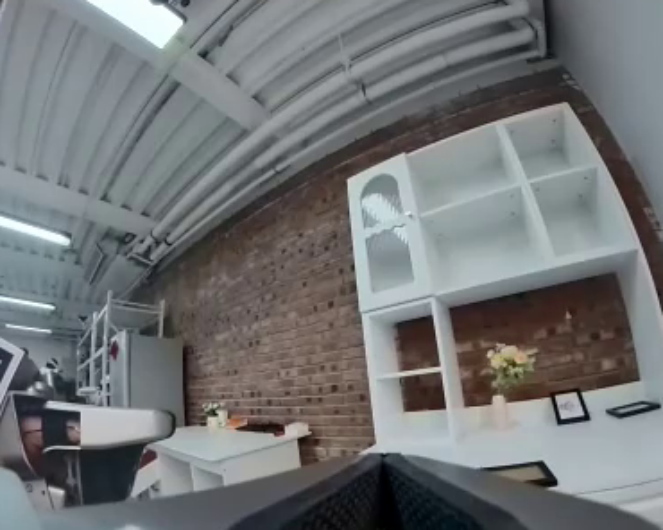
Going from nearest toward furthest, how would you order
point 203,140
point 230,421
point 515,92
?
1. point 515,92
2. point 230,421
3. point 203,140

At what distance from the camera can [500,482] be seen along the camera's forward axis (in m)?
0.059

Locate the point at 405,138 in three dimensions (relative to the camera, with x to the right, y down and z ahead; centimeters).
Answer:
(41.7, -76.9, 155.9)

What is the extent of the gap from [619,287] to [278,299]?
1807mm

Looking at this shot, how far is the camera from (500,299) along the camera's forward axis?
0.972 metres

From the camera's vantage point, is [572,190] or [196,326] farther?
[196,326]

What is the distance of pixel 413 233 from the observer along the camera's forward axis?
3.180ft

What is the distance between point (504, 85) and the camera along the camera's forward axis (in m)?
1.285

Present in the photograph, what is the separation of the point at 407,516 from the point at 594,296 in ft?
3.901

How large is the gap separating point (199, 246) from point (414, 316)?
239.5cm

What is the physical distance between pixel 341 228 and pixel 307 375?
87.4 cm

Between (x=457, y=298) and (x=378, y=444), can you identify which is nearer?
(x=378, y=444)

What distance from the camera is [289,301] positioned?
1.702 m

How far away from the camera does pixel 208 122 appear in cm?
199.6

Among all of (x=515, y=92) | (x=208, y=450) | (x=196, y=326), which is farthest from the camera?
(x=196, y=326)

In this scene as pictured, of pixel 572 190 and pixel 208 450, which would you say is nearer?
pixel 572 190

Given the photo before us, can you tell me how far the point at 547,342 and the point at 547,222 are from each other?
487mm

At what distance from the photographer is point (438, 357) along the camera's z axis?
105.3 cm

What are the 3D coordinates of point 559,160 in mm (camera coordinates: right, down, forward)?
(944, -508, 915)

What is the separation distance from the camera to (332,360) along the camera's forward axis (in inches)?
54.46

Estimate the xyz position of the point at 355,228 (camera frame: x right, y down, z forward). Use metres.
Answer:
(0.098, -0.155, 1.147)

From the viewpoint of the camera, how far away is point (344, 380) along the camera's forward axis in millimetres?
1302

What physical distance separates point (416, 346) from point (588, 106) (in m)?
1.537
